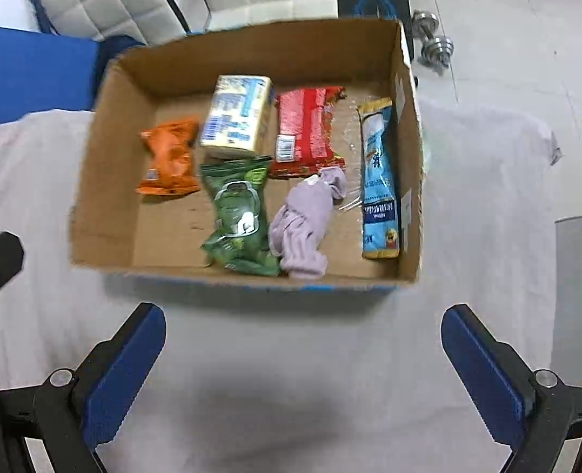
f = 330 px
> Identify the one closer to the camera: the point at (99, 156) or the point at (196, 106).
point at (99, 156)
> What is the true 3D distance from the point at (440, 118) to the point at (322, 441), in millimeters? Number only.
388
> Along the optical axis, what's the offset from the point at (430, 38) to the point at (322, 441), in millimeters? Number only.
-762
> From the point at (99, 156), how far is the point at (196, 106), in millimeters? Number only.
144
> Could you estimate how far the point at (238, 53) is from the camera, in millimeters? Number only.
327
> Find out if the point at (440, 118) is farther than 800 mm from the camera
no
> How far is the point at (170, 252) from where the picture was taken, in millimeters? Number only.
372
